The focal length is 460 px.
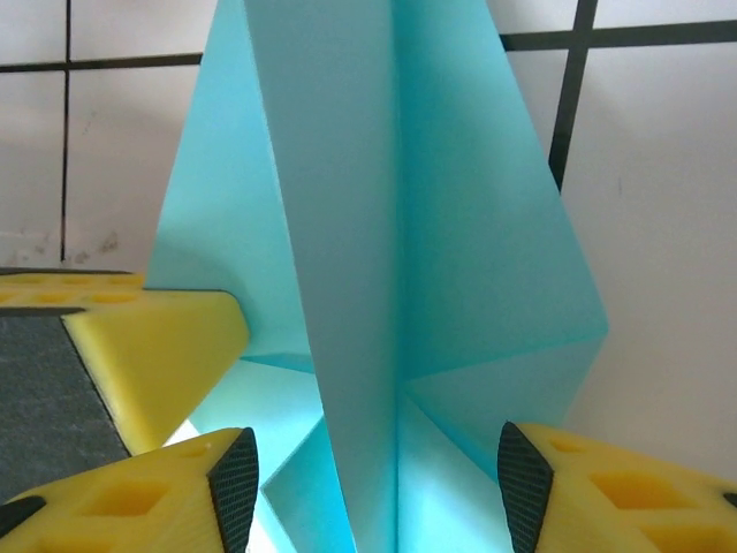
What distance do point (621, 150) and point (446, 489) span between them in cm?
8.7

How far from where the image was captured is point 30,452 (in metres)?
0.087

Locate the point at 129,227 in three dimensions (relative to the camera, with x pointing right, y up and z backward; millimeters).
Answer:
(-93, 21, -177)

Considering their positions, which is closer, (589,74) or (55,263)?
(589,74)

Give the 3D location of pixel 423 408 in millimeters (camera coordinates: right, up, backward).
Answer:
(14, -33, -119)

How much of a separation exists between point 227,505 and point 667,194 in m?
0.102

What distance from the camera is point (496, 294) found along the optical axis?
108 mm

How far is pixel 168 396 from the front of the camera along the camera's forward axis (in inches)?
3.89

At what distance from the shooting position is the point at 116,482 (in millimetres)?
70

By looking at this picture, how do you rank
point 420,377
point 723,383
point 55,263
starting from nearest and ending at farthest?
point 723,383 → point 420,377 → point 55,263

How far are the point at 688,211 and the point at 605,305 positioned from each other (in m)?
0.024

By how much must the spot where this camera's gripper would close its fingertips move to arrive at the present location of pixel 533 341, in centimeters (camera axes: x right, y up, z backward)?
(3.6, 2.0, -1.3)

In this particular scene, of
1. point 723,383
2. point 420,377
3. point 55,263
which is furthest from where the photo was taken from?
point 55,263

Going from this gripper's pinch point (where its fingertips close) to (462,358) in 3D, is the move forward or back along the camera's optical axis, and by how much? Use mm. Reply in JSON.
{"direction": "forward", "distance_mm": 20}

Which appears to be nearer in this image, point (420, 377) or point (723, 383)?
point (723, 383)

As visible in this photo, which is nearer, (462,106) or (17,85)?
(462,106)

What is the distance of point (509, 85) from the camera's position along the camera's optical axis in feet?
0.334

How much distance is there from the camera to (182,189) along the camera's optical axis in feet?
0.364

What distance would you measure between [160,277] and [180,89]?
0.256 feet

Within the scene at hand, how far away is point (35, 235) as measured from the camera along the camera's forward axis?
0.213 m

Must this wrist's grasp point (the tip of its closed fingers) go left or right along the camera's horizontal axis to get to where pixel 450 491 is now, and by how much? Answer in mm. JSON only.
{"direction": "right", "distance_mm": 18}

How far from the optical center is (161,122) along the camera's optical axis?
0.163 m

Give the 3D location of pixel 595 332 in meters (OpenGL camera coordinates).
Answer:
(0.050, -0.011, -0.099)

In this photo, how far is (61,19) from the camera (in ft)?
0.618

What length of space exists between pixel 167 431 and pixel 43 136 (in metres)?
0.176

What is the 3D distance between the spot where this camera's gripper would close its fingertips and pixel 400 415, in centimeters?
2.7
